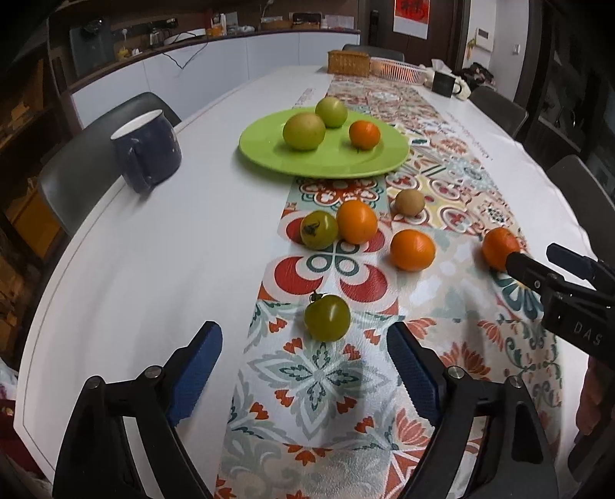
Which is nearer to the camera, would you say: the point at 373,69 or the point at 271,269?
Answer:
point at 271,269
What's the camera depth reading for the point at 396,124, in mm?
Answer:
356
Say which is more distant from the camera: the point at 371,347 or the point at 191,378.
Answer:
point at 371,347
